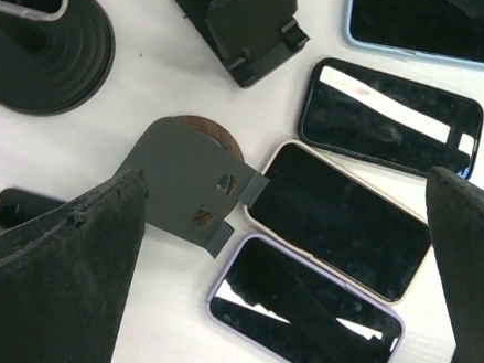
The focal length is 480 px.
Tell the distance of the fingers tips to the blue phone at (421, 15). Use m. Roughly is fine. 0.30 meters
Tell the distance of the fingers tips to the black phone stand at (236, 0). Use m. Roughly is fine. 0.18 meters
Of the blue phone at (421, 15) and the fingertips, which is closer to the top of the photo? the blue phone at (421, 15)
